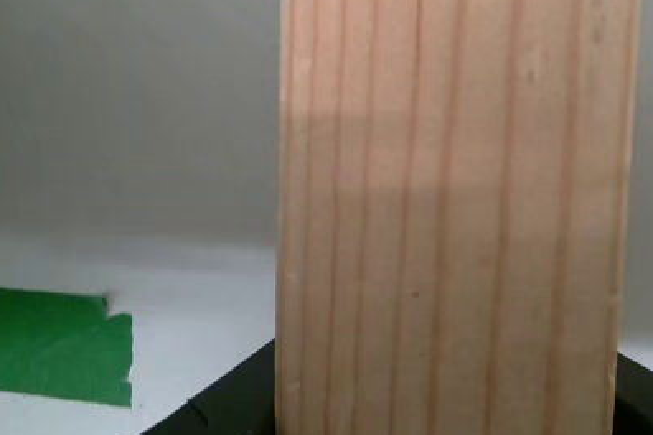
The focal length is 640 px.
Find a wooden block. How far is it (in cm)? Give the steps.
Location: (459, 38)
Opposite edges: (280, 261), (621, 267)
Apparent size = √((621 - 280)² + (267 - 261)²) = 341 px
Physical size ≈ 3.7 cm
Depth = focal length × physical size / apparent size = 640 × 3.7 / 341 = 6.9 cm
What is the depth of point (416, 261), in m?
0.068
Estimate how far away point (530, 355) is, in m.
0.068
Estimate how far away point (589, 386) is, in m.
0.068
